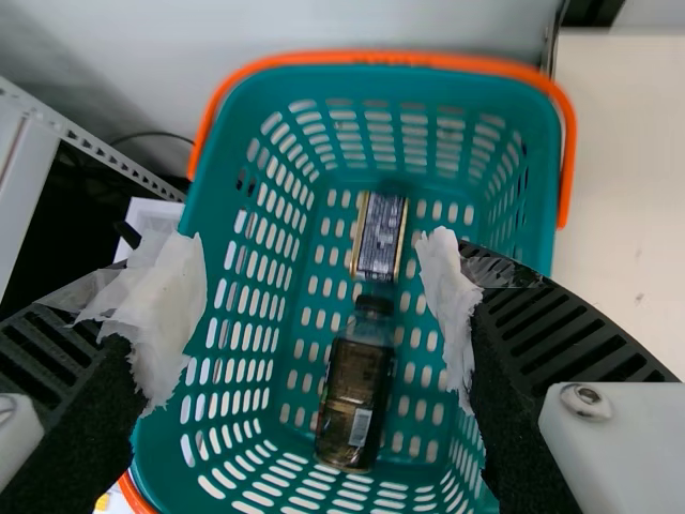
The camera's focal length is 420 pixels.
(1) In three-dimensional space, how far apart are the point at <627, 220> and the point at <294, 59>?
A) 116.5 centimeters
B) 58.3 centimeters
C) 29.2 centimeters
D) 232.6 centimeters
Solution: C
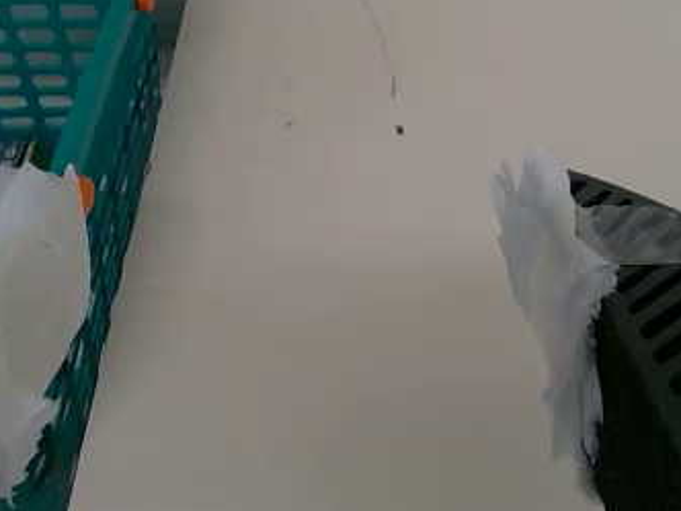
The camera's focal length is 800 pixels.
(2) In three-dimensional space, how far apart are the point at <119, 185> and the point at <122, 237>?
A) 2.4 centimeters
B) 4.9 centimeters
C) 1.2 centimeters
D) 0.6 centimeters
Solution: A
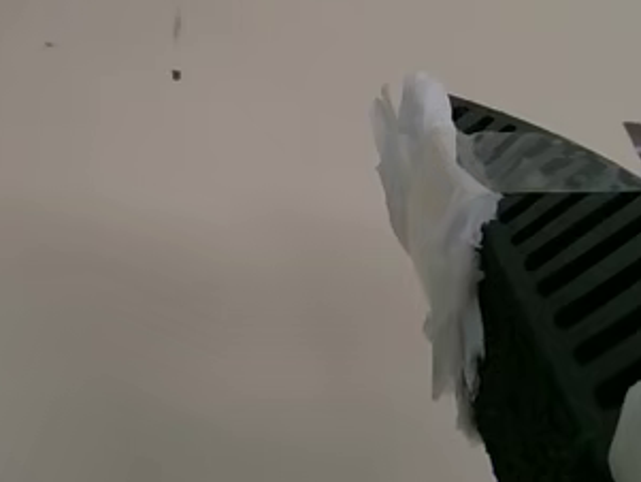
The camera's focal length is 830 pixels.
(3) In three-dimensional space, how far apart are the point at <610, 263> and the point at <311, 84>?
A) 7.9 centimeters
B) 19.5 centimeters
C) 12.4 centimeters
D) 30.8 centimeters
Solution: D
